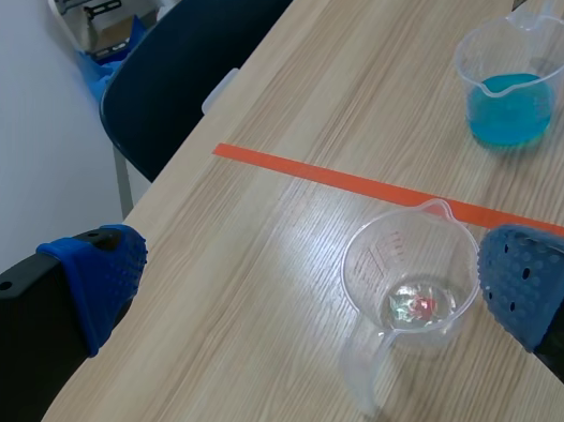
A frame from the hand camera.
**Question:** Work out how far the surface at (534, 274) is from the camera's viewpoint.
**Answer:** 8.3 cm

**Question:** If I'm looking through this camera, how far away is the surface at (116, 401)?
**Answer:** 40.8 cm

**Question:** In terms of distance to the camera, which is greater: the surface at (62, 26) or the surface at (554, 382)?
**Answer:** the surface at (62, 26)

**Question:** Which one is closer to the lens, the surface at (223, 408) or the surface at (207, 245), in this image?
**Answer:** the surface at (223, 408)

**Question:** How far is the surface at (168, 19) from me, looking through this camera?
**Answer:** 68.2 cm

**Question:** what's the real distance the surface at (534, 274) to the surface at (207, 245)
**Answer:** 41.9 cm

